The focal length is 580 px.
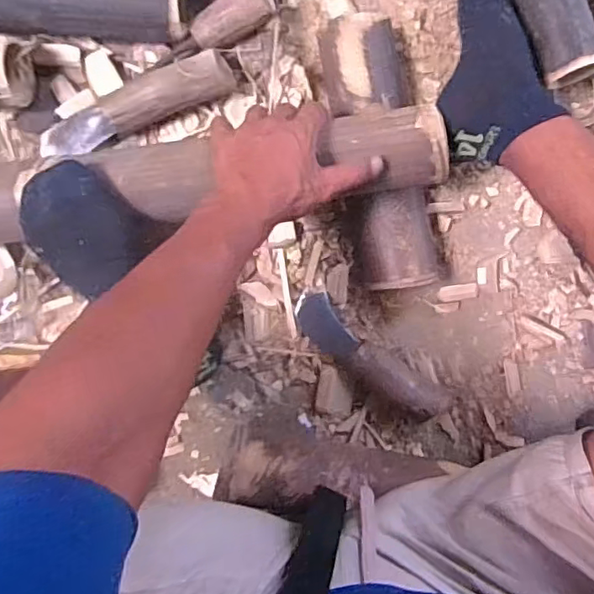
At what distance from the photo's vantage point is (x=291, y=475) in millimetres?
581

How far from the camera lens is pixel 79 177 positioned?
534 millimetres

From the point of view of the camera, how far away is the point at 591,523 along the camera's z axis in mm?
378

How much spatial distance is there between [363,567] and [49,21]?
1.868 feet

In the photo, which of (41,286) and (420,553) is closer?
(420,553)

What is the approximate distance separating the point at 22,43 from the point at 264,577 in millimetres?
530

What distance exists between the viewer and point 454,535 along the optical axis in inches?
17.31

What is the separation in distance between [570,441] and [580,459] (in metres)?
0.028

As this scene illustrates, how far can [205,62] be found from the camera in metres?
0.576

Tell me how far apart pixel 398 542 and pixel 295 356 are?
9.87 inches

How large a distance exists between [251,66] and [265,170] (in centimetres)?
18.4

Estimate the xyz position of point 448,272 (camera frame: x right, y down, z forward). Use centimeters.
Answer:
(17.6, -2.8, 63.6)

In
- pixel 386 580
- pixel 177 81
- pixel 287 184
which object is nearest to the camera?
pixel 386 580

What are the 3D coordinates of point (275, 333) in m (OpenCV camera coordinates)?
(-0.018, 0.040, 0.647)

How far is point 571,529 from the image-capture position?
38.5cm

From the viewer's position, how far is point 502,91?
516 millimetres

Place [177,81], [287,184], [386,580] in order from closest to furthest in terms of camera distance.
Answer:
[386,580] → [287,184] → [177,81]

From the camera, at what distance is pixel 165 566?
38.8 centimetres

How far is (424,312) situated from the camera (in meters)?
0.643

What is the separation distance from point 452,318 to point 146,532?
0.379 m

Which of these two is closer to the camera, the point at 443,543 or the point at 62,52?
the point at 443,543

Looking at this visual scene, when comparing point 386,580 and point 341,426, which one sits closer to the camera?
point 386,580

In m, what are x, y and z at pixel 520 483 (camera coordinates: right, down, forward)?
(0.176, 0.146, 0.429)
